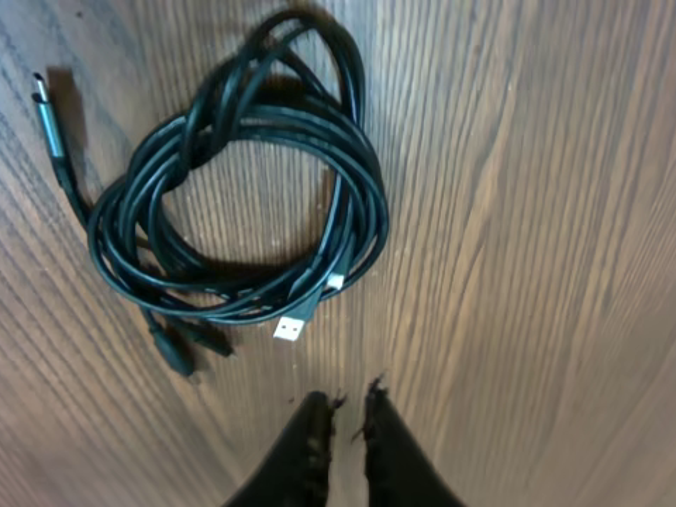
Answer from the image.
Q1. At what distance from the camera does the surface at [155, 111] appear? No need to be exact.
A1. 182 millimetres

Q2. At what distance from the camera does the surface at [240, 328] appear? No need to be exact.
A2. 256 millimetres

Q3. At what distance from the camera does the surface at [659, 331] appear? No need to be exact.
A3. 374 millimetres

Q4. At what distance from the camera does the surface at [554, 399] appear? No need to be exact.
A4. 392 millimetres

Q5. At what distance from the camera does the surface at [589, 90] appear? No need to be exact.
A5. 225 millimetres

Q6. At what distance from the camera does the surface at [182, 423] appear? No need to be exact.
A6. 287 millimetres

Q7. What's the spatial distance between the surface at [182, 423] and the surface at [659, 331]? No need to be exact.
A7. 380 millimetres

